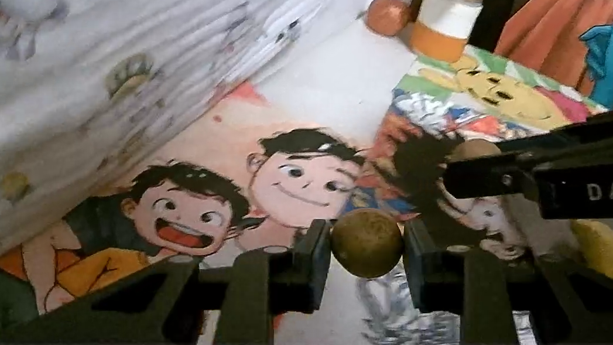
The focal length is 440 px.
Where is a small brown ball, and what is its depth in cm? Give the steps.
Pixel: (389, 14)
Edge pixels: (369, 6), (406, 24)
Size in the image = sqrt((406 - 369)^2 + (24 - 6)^2) = 41 px
Physical size ≈ 6.0 cm
Distance from the camera = focal length * physical size / size in the image = 440 * 6.0 / 41 = 64.4 cm
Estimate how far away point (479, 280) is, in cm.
8.6
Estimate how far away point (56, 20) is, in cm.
13.3
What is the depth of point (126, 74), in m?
0.184
